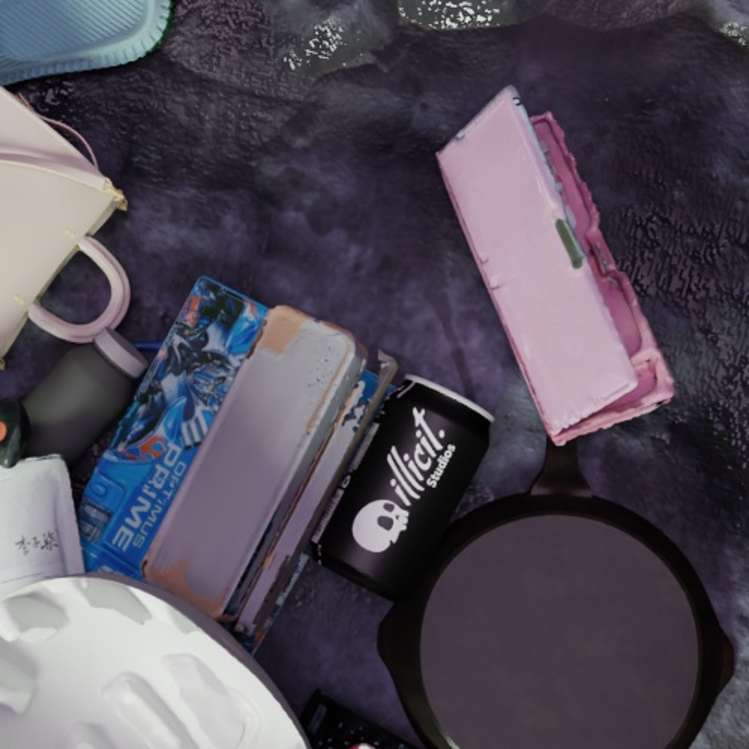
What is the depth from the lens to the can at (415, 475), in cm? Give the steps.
Opposite edges: (452, 392), (356, 584)
Physical size parallel to the image plane ~ 15.1 cm
Apparent size = sqrt((452 - 356)**2 + (584 - 392)**2) = 215 px
Focal length ~ 1380 px
Depth = focal length * physical size / apparent size = 1380 * 15.1 / 215 = 96.9 cm
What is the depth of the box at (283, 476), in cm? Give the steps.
Opposite edges: (340, 327), (198, 608)
Physical size parallel to the image plane ~ 21.6 cm
Apparent size = sqrt((340 - 198)**2 + (608 - 327)**2) = 315 px
Depth = focal length * physical size / apparent size = 1380 * 21.6 / 315 = 94.6 cm
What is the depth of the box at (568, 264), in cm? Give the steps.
Opposite edges: (489, 101), (620, 423)
Physical size parallel to the image plane ~ 23.7 cm
Apparent size = sqrt((620 - 489)**2 + (423 - 101)**2) = 348 px
Depth = focal length * physical size / apparent size = 1380 * 23.7 / 348 = 94.0 cm
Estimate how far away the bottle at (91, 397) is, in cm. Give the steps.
Opposite edges: (129, 342), (27, 456)
Physical size parallel to the image plane ~ 11.2 cm
Apparent size = sqrt((129 - 27)**2 + (456 - 342)**2) = 153 px
Depth = focal length * physical size / apparent size = 1380 * 11.2 / 153 = 101.0 cm
